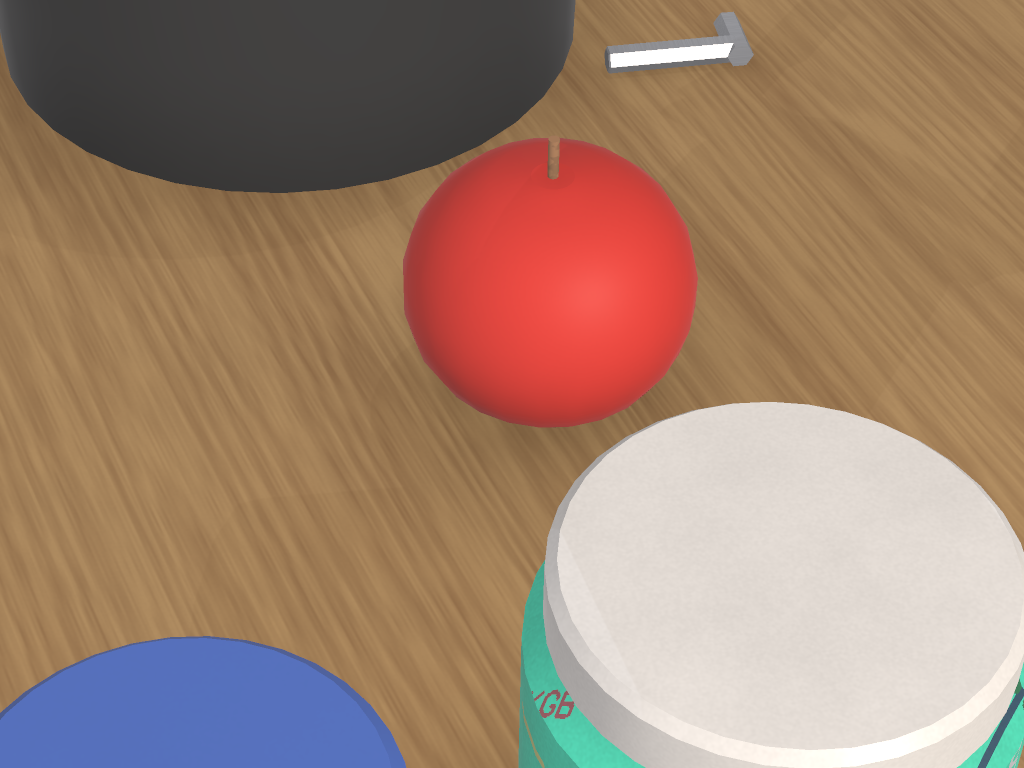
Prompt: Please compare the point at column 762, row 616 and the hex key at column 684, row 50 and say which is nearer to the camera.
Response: The point at column 762, row 616

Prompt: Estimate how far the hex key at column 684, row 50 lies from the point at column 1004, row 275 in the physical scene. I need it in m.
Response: 0.118 m

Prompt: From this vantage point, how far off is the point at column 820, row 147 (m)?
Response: 0.601 m

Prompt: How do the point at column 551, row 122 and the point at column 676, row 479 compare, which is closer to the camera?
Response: The point at column 676, row 479

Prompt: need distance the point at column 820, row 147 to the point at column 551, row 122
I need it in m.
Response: 0.074 m

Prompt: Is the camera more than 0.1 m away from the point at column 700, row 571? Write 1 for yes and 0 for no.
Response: 1

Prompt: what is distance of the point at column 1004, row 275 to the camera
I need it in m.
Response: 0.563 m

